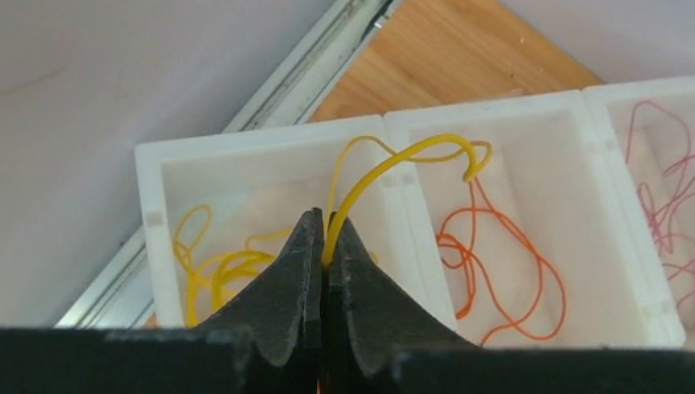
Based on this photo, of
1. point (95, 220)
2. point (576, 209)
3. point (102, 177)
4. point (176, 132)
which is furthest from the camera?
point (576, 209)

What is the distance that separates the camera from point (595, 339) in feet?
1.090

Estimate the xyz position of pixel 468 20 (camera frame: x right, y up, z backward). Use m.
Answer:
(0.088, 0.129, -0.411)

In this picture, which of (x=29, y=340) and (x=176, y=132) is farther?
(x=176, y=132)

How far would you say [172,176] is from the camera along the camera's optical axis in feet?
0.889

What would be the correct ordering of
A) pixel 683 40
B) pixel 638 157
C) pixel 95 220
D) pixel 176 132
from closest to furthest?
pixel 95 220, pixel 176 132, pixel 683 40, pixel 638 157

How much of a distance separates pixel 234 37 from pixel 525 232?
0.222 m

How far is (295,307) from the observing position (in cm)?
8.7

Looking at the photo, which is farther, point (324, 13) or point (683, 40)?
point (324, 13)

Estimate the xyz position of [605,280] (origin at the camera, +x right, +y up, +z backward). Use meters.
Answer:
(0.140, -0.045, -0.317)

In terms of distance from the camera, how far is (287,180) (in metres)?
0.327

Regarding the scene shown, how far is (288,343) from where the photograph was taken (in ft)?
0.237

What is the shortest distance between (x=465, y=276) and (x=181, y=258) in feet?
0.562

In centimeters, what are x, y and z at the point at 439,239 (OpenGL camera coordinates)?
(5.6, -2.6, -35.5)

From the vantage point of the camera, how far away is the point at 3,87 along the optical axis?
0.445ft

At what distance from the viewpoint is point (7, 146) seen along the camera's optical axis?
0.156 m

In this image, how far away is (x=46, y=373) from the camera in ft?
0.107

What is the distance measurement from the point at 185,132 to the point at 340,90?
0.111 meters

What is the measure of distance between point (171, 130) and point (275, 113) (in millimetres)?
129

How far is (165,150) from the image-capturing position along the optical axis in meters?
0.258

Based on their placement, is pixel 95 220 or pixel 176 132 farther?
pixel 176 132

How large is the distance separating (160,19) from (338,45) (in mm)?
254

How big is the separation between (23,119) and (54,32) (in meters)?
0.030
